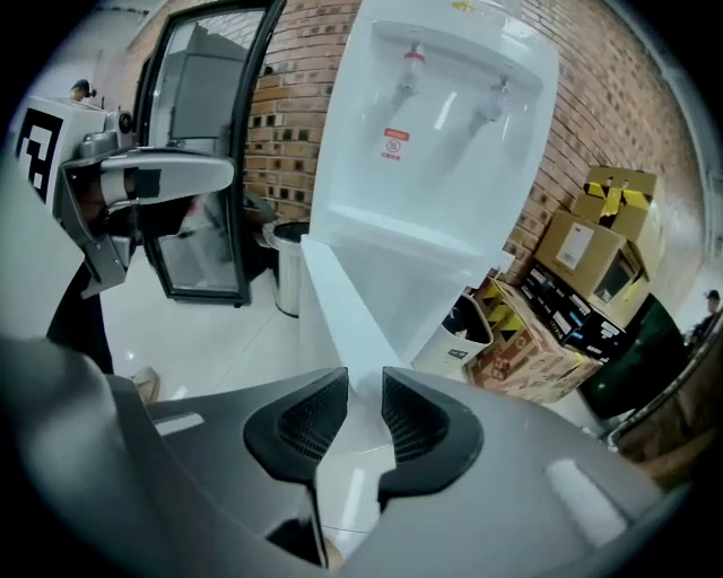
(1) From the camera's point of view, is point x=438, y=226 or point x=504, y=329 farther away?
Solution: Looks like point x=504, y=329.
(2) Seen from the camera, which is farther off, point x=231, y=237 or point x=415, y=217?
Solution: Point x=231, y=237 is further away.
(3) How far from point x=281, y=301 is point x=415, y=217?
Solution: It's about 55 cm.
(4) Point x=281, y=301 and point x=356, y=269: which of them is farther from the lens?
Solution: Point x=281, y=301 sits farther back.
(5) what is distance of point x=273, y=292 to the camera
Solution: The camera is 68 cm from point x=273, y=292.
(6) What is the direct line distance between point x=231, y=237 and point x=356, y=269?
Solution: roughly 44 cm
